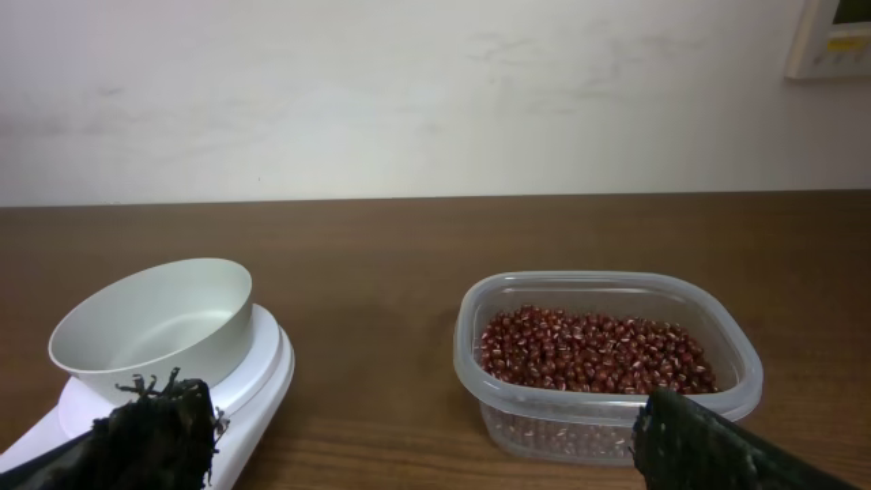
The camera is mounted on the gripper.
left or right of the jaws: the scale @ column 249, row 392
The answer is left.
Where is the bowl @ column 165, row 320 left-right relative to the gripper fingers, and how far?
8.1 inches left, roughly.
How far must I push the gripper forward so the fingertips line up with the bowl @ column 165, row 320?
8.2 inches ahead.
Would the hand remain short of the scale @ column 249, row 392 following a 7 inches forward move along its axis? True or false?
false
